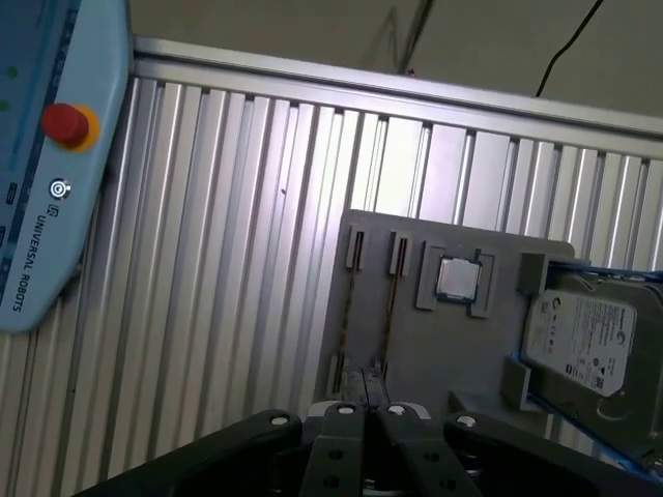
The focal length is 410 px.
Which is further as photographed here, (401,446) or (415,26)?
(415,26)

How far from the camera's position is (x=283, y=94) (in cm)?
35.8

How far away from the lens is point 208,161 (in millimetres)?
359

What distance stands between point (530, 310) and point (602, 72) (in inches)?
42.18

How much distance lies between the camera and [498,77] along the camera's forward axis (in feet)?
3.54

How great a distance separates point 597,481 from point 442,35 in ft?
4.12

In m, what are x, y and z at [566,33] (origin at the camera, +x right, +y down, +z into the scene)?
(0.653, -0.612, 1.129)

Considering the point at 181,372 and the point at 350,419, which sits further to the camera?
the point at 181,372

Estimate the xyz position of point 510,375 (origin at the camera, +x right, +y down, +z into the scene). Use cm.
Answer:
(15.1, 10.4, 34.4)

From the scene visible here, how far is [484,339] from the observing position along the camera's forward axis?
355mm

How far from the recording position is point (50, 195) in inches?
12.56

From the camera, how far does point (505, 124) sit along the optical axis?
1.178 feet

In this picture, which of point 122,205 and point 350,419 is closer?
point 350,419

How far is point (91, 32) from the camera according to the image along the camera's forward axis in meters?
0.32

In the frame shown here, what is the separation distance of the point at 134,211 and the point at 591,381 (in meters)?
0.38

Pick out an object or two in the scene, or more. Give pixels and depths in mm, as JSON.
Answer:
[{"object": "blue teach pendant", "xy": [40, 155], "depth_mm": 320}, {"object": "grey parts fixture", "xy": [413, 342], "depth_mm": 354}]

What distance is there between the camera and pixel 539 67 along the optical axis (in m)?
1.12

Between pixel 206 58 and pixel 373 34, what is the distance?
0.86 metres
